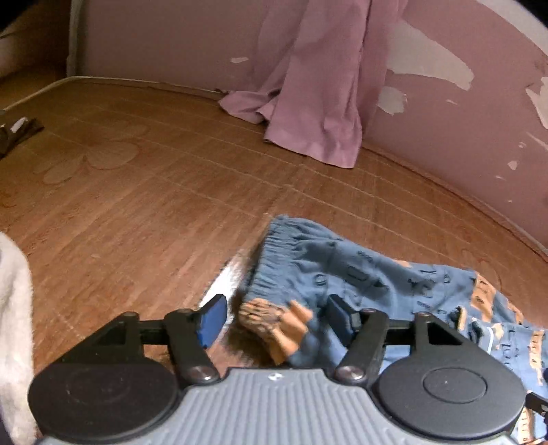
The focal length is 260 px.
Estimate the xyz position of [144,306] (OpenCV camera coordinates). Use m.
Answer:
(-0.088, 0.047, 0.149)

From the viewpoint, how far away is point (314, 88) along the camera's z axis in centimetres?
37.2

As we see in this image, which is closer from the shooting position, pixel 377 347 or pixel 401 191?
pixel 377 347

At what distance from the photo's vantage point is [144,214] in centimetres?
20.4

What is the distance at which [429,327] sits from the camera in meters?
0.081

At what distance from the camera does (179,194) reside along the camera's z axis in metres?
0.232

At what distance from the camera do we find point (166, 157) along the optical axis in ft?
0.879

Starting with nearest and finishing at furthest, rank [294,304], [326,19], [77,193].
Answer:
[294,304] < [77,193] < [326,19]

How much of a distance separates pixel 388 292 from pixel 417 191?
0.290 meters

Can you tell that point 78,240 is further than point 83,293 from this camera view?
Yes

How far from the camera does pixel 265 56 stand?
407mm

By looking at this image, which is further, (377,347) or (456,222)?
(456,222)

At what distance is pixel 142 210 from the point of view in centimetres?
20.6

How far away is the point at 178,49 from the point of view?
477 millimetres

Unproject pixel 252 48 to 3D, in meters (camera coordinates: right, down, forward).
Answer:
(-0.053, -0.397, 0.439)

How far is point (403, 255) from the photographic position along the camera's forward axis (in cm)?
24.8

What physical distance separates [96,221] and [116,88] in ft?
1.493

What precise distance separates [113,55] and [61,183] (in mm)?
645

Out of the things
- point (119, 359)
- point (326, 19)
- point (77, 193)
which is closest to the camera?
point (119, 359)

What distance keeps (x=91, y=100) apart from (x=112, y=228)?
1.321ft

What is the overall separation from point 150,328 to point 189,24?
668 mm

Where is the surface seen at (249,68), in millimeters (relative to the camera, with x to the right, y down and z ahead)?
(-60, -354, 461)

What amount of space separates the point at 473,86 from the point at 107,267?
0.645 metres
